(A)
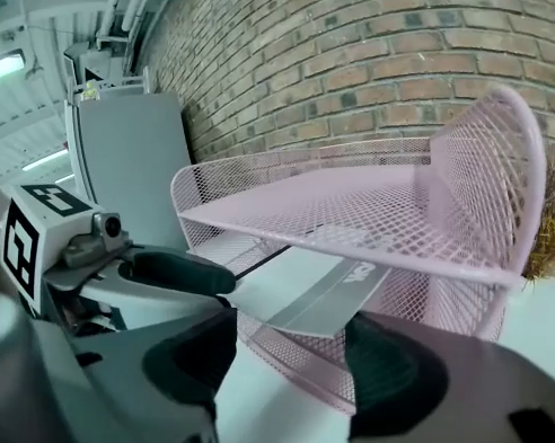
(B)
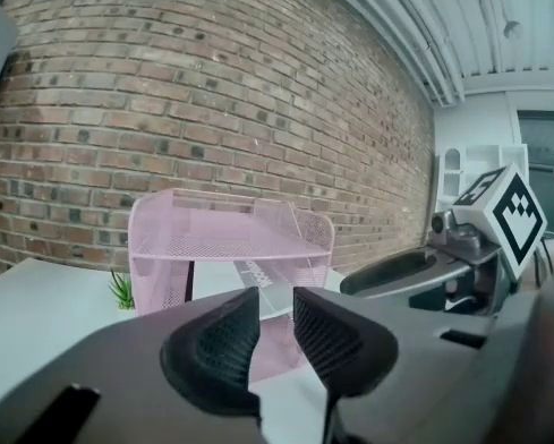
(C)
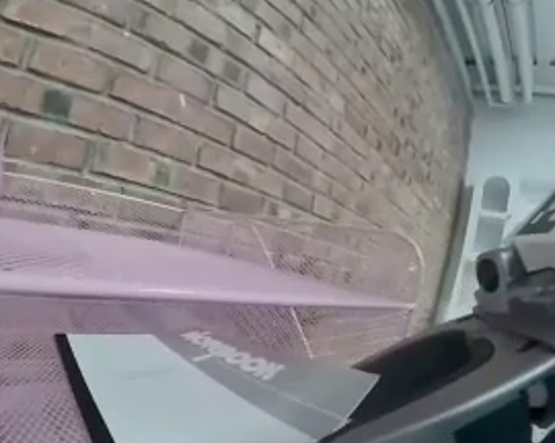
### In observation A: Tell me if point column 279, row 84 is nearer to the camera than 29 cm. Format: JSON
{"estimate": false}

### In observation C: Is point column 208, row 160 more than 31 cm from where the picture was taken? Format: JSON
{"estimate": true}

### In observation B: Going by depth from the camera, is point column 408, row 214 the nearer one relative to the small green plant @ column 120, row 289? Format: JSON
{"estimate": false}

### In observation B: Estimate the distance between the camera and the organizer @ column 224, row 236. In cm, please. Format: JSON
{"estimate_cm": 23.3}

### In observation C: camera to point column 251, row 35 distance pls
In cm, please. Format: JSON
{"estimate_cm": 60.6}

